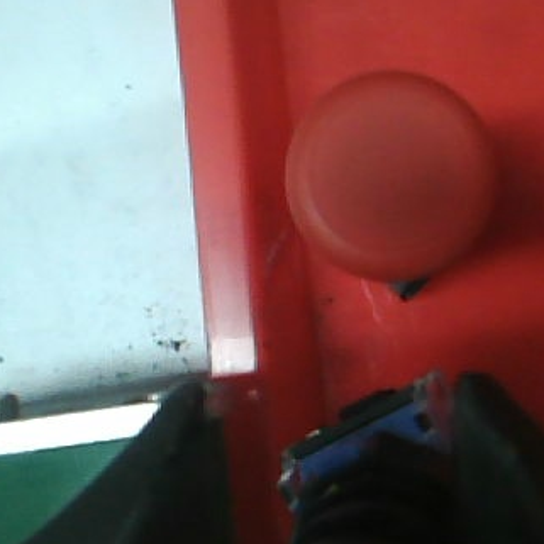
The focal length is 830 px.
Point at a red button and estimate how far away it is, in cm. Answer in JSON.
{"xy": [390, 156], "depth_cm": 14.9}
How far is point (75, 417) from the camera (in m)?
0.158
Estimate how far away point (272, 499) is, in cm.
18.0
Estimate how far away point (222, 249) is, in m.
0.196
